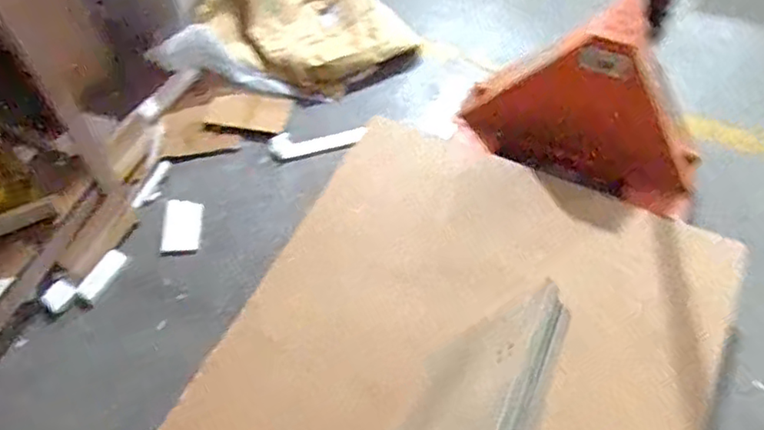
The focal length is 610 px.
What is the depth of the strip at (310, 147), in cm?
185.8
